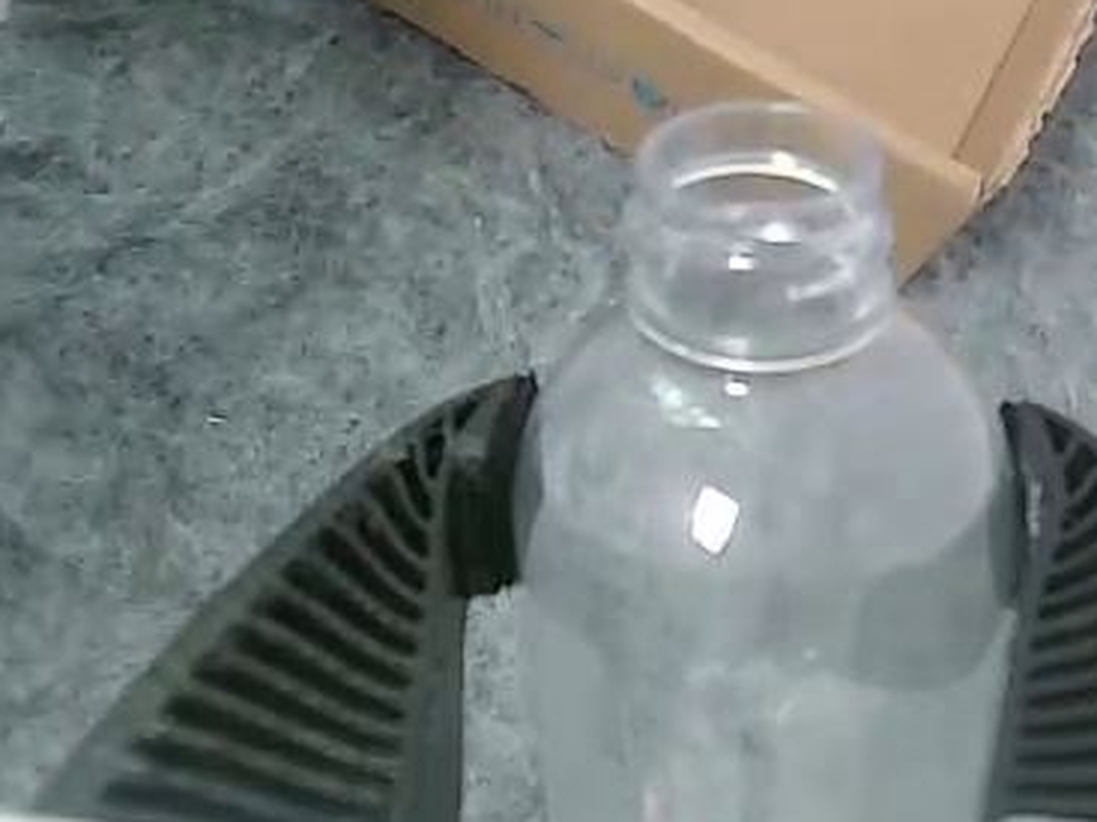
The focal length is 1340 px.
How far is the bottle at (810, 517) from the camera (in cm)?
12.0
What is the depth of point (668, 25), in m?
0.24
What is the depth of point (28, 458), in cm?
23.3
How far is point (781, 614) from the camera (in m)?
0.11
